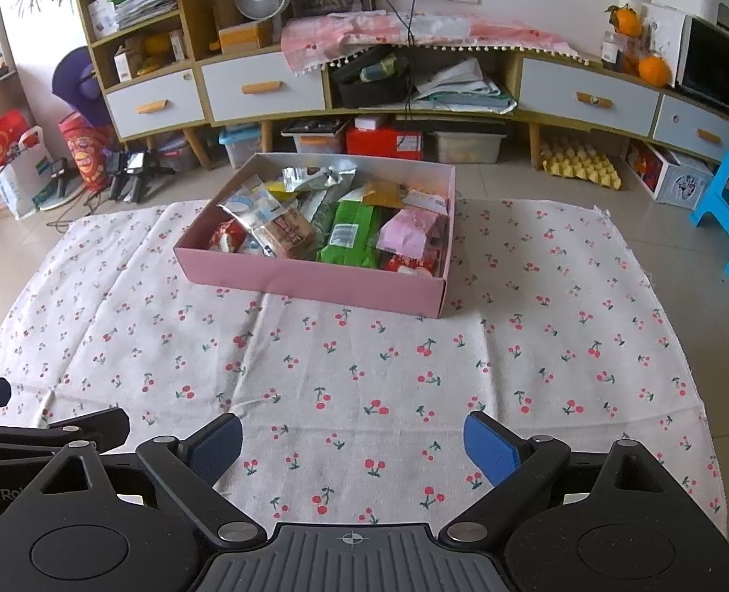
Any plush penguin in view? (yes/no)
No.

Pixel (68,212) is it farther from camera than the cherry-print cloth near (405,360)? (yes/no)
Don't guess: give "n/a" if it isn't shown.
Yes.

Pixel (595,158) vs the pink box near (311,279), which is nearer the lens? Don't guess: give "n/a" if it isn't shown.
pink box near (311,279)

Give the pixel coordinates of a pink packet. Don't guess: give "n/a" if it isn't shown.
(407,232)

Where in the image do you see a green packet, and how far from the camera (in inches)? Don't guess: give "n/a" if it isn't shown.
(350,235), 12.9 inches

